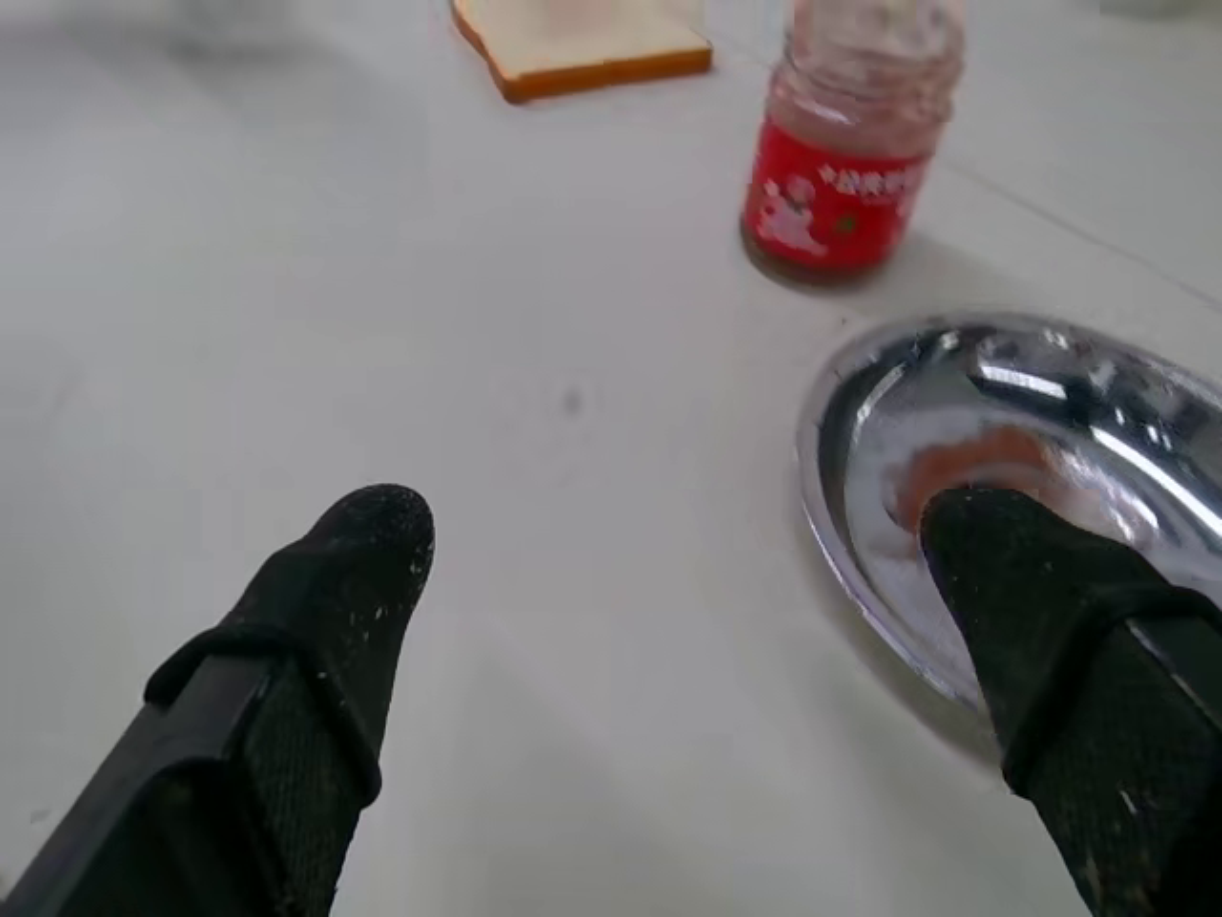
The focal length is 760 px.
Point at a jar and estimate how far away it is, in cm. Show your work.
Position in the image: (867, 71)
Edge pixels: (767, 116), (933, 150)
Size in the image = sqrt((933 - 767)^2 + (150 - 116)^2) = 169 px
Physical size: about 5.6 cm
Distance from the camera = focal length * physical size / size in the image = 760 * 5.6 / 169 = 25.2 cm
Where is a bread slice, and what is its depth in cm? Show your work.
Position in the image: (541, 46)
Edge pixels: (478, 51), (711, 51)
Size in the image = 711 - 478 = 233 px
Physical size: about 12.2 cm
Distance from the camera = focal length * physical size / size in the image = 760 * 12.2 / 233 = 39.8 cm
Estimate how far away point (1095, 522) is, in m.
0.222
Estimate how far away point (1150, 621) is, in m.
0.065
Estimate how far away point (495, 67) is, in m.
0.375
